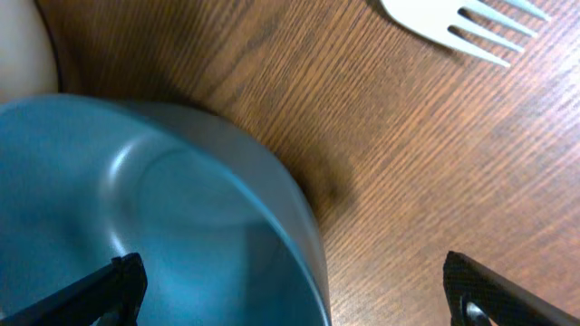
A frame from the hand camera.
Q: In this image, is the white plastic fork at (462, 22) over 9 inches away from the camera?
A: No
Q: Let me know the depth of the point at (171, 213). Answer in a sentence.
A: Looking through the camera, the point at (171, 213) is about 7.0 inches away.
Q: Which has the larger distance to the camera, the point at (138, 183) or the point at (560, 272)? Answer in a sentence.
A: Of the pair the point at (138, 183) and the point at (560, 272), the one farther out is the point at (138, 183).
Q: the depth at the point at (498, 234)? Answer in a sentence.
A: From the lens, the point at (498, 234) is about 5.3 inches away.
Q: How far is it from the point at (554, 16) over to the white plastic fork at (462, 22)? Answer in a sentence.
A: The real-world distance between the point at (554, 16) and the white plastic fork at (462, 22) is approximately 1.2 inches.
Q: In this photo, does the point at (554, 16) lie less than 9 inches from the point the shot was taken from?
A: Yes
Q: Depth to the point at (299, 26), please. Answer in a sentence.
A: Relative to the camera, the point at (299, 26) sits at a depth of 4.9 inches.
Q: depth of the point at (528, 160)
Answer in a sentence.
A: In this image, the depth of the point at (528, 160) is roughly 4.7 inches.
